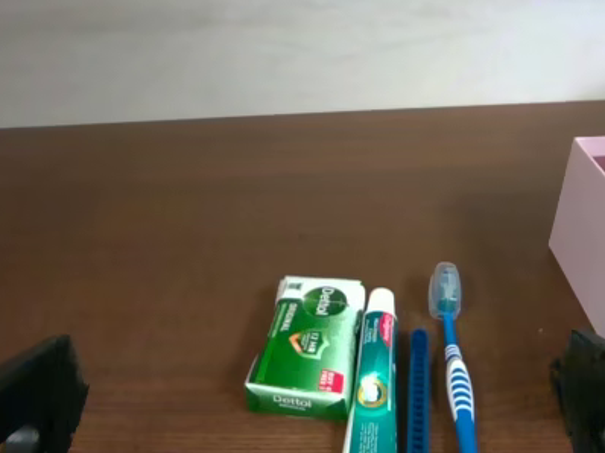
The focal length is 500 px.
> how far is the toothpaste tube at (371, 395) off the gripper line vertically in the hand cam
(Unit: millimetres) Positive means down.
144
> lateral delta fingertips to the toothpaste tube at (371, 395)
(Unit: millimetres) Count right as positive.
26
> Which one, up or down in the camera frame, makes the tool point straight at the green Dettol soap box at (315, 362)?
down
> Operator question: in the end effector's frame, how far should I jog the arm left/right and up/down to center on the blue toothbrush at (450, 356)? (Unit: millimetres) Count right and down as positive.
74, 144
